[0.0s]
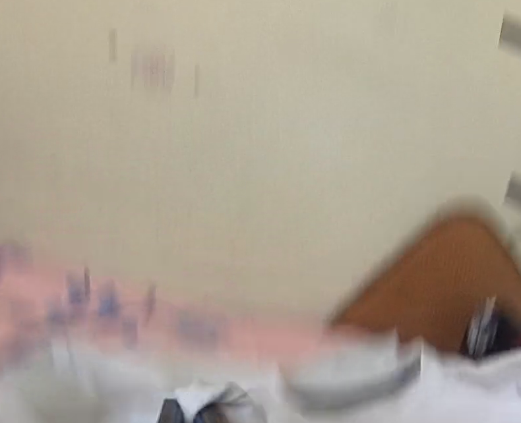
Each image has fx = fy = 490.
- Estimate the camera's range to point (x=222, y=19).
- 412 millimetres
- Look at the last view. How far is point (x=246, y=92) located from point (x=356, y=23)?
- 127 millimetres
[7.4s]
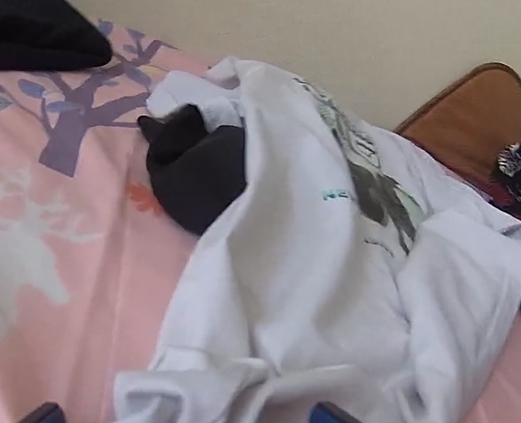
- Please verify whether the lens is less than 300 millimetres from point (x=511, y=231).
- No
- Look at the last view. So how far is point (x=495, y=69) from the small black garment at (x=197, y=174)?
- 567 millimetres
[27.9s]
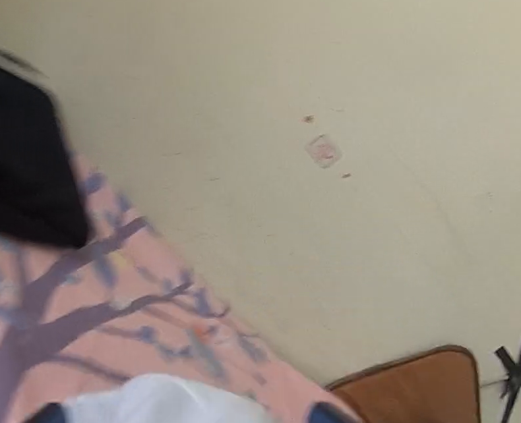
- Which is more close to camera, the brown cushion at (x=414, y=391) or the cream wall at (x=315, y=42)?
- The cream wall
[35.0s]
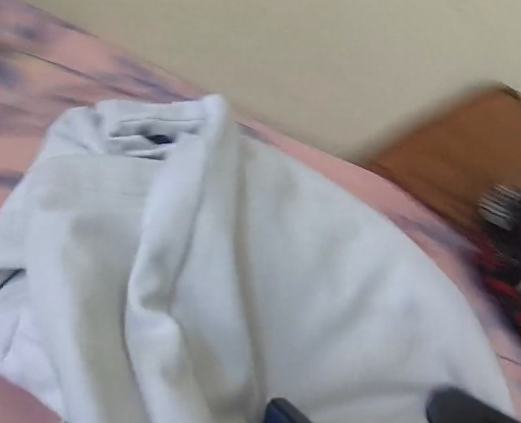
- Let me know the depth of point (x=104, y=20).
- 425 millimetres
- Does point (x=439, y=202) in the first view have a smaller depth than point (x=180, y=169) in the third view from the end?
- No
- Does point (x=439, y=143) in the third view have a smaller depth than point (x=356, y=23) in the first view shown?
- No
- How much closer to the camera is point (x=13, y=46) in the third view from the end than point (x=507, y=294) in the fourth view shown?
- 139 millimetres
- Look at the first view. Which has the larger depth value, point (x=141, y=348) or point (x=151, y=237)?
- Point (x=151, y=237)
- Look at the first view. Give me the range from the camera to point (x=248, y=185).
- 472 millimetres
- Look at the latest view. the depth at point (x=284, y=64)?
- 482 millimetres
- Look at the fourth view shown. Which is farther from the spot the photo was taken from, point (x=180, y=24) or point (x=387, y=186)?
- Point (x=387, y=186)
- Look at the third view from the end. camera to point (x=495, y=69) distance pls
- 649 millimetres
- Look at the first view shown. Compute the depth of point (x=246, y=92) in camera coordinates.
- 441 millimetres
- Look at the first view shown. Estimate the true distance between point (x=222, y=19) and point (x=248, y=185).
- 159 millimetres
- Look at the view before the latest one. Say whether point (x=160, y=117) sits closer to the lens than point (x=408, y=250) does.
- Yes
